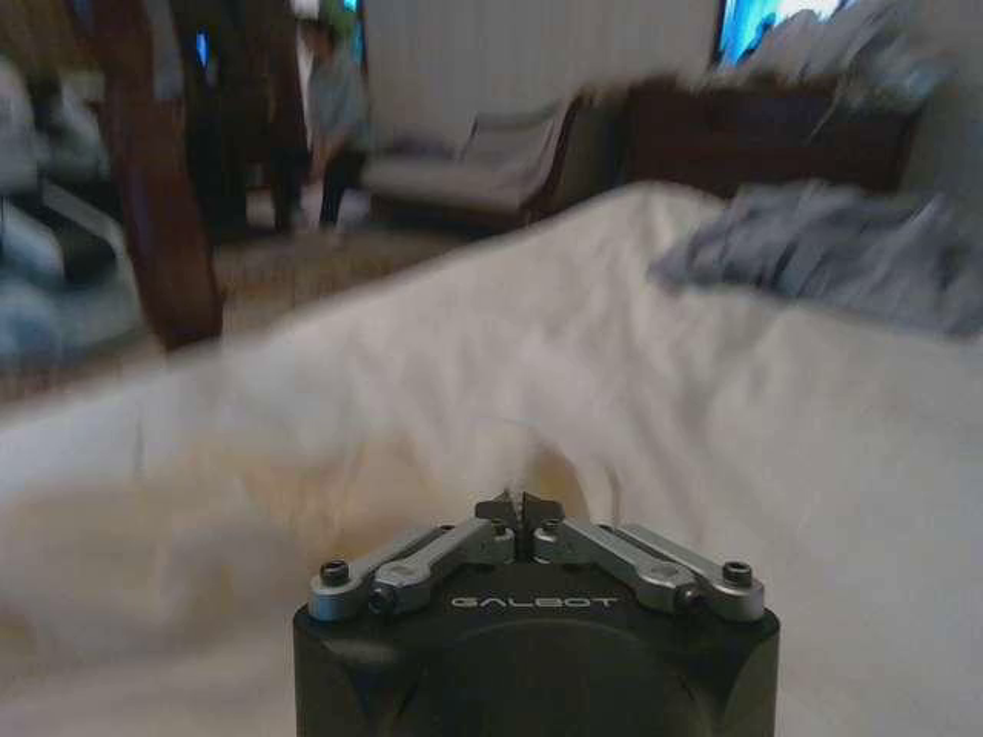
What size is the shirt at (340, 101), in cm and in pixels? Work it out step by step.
Physical span ≈ 44.7 cm
Edge pixels: (340, 52), (340, 135)
Span in the image = 135 - 52 = 83 px
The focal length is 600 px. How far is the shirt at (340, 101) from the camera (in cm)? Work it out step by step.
Distance from the camera = focal length · physical span / span in the image = 600 · 44.7 / 83 = 323.1 cm
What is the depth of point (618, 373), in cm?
57.7
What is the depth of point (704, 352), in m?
0.642
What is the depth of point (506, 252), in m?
1.015
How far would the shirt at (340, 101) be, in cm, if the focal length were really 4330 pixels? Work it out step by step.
Distance from the camera = focal length · physical span / span in the image = 4330 · 44.7 / 83 = 2331.9 cm
